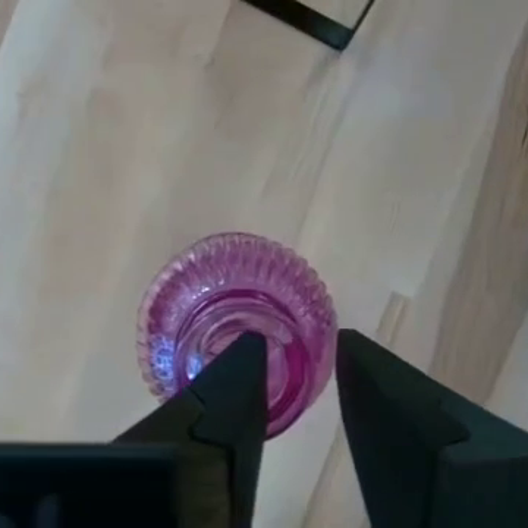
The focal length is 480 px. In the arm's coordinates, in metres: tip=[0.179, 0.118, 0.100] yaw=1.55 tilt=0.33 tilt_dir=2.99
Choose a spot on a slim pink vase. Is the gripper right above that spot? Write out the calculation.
Slim pink vase: at (236, 285)
Spot straight below the gripper: (307, 350)
Gap right in the picture ≈ -0.016 m
Gap up in the picture ≈ 0.015 m
Picture right, in the arm's axes = (cos(yaw), sin(yaw)) = (cos(1.55), sin(1.55)) = (0.021, 1.000)
Picture up, in the arm's axes = (-sin(yaw), cos(yaw)) = (-1.000, 0.021)
Move = gap right × picture right + gap up × picture up = -0.016 × (0.021, 1.000) + 0.015 × (-1.000, 0.021) = (-0.015, -0.016) m
New position = tip + move = (0.179, 0.118) + (-0.015, -0.016) = (0.164, 0.102) m
Length of the move = √((-0.015)² + (-0.016)²) = 0.022 m
Lined up (within 0.02 m)? 0.022 ≥ 0.02, so no
